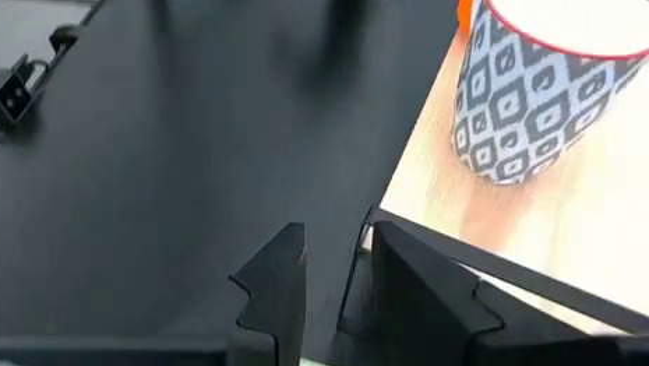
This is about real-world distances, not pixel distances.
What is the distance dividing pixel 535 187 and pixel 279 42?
0.414 metres

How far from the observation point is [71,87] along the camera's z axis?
20.41 inches

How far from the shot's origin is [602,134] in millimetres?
326

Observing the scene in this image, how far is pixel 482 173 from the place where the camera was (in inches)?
11.49

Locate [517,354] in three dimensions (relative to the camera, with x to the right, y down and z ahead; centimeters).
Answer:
(2.1, 1.8, 5.0)

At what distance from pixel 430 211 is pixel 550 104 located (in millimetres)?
87

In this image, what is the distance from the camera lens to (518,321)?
0.062m

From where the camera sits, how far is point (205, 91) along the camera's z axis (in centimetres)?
53.5

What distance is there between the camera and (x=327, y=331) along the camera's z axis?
0.373 meters

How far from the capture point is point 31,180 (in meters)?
0.435

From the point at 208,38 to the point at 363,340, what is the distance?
0.437 meters

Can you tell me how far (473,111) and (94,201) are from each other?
35.8 cm

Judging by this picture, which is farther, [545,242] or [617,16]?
[545,242]

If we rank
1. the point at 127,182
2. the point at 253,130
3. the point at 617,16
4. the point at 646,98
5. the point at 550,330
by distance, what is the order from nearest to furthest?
the point at 550,330 < the point at 617,16 < the point at 646,98 < the point at 127,182 < the point at 253,130

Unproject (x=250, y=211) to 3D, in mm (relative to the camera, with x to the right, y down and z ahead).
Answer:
(-73, 28, 437)

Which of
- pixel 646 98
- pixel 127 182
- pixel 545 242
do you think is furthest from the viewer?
pixel 127 182

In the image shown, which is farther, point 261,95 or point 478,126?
point 261,95

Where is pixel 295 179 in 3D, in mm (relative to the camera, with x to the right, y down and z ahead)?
(-32, -4, 466)

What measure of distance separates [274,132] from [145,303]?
22.7 cm

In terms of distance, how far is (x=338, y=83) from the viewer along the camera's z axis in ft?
1.845

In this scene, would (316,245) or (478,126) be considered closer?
(478,126)

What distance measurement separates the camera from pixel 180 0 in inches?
25.28

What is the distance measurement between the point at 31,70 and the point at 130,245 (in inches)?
10.57
